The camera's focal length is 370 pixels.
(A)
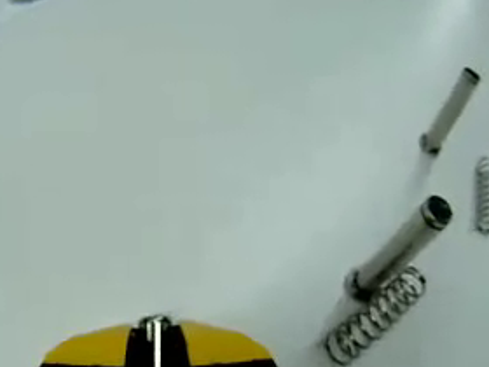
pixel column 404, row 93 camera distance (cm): 24.9
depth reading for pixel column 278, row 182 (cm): 17.8
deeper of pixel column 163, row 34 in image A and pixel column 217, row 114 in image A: pixel column 163, row 34 in image A
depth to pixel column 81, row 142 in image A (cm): 16.9
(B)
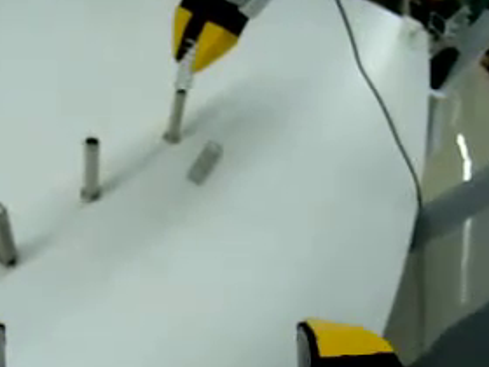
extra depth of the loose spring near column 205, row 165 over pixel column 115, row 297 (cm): 11.7
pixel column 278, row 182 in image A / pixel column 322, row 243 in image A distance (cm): 3.6
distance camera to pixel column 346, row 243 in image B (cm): 34.1
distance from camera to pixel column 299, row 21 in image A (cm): 28.5
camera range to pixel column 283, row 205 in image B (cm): 35.1
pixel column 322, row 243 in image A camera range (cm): 16.3
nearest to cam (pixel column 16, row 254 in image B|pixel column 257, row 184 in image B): pixel column 16, row 254 in image B
